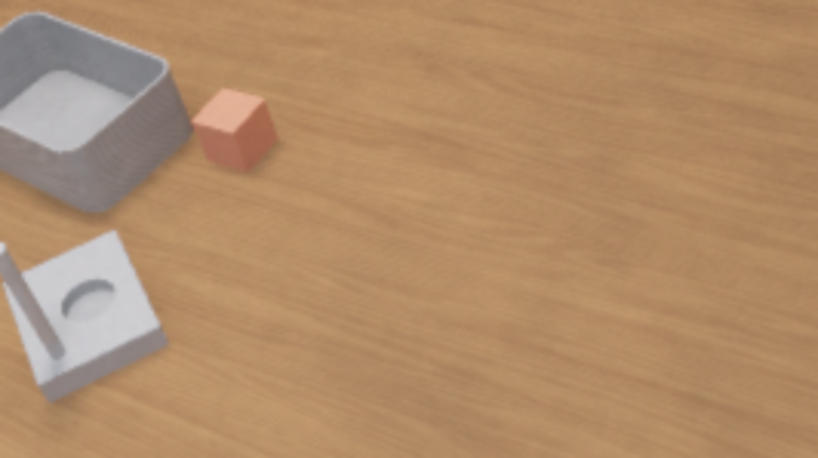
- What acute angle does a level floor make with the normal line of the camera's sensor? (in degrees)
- about 44°
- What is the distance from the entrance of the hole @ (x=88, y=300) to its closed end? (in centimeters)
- about 0.8 cm
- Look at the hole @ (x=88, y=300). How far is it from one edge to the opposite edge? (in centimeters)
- about 2.5 cm
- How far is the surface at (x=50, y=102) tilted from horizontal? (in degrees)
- about 0°
